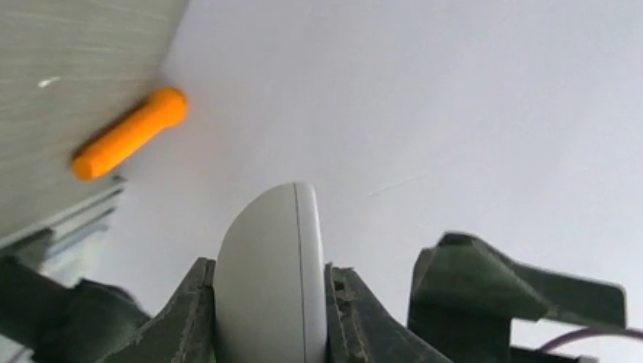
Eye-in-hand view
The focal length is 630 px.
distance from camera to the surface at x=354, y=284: 0.12 metres.
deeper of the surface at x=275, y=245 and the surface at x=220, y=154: The surface at x=220, y=154.
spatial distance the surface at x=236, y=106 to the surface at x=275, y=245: 0.69 metres.
